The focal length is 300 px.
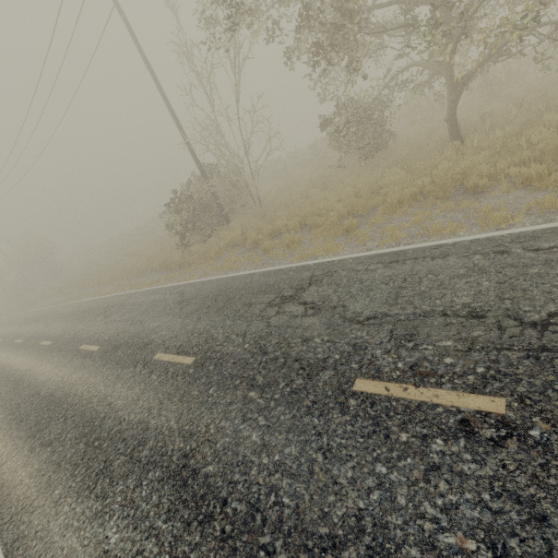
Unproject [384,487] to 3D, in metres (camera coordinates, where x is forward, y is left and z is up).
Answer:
(2.63, -0.94, -1.87)

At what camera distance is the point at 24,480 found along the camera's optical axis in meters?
5.17

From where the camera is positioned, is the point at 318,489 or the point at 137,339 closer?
the point at 318,489

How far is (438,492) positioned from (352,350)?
1.94 metres

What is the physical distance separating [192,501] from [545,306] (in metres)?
4.69

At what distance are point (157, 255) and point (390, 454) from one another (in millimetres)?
18352

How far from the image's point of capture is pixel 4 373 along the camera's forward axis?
1149cm

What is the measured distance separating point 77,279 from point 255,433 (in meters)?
31.7

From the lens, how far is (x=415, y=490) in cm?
251

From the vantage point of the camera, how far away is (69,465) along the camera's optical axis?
4.92m

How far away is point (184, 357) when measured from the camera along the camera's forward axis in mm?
6160

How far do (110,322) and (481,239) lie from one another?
11.6m

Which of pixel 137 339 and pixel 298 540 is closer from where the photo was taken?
pixel 298 540

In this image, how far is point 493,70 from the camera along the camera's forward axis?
13.8 meters

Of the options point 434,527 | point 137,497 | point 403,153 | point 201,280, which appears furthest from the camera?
point 403,153

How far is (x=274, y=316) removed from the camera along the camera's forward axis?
598 centimetres

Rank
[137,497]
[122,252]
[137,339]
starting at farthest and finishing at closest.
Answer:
[122,252], [137,339], [137,497]

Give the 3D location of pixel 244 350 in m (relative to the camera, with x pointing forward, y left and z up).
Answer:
(5.39, 0.63, -1.33)

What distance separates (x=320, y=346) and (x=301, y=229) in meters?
7.09

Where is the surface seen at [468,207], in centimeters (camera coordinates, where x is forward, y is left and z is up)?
(683, -432, 163)

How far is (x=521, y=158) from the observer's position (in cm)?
729

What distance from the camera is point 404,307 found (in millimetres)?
4520

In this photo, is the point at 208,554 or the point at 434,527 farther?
the point at 208,554
